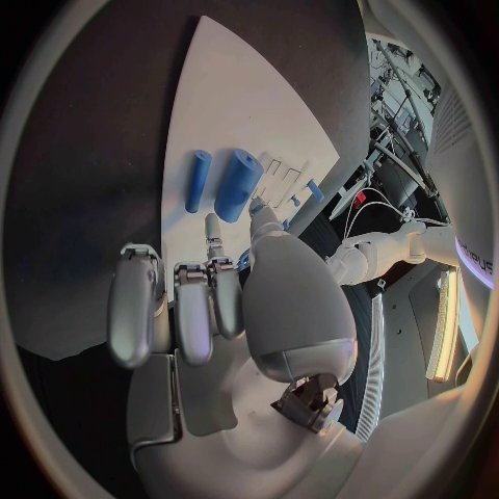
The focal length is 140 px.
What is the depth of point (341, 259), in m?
0.328
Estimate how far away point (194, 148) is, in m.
0.098
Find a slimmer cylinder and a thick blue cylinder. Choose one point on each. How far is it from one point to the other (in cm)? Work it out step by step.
Slimmer cylinder: pixel (199, 180), depth ≈ 10.7 cm
Thick blue cylinder: pixel (236, 186), depth ≈ 12.7 cm
Offset in the image plane ≈ 3.0 cm
Depth offset = 12.7 - 10.7 = 2.0 cm
Straight-line distance = √(offset in the image plane² + depth offset²) = √(3.0² + 2.0²) = 3.6 cm
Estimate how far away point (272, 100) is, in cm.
10.1
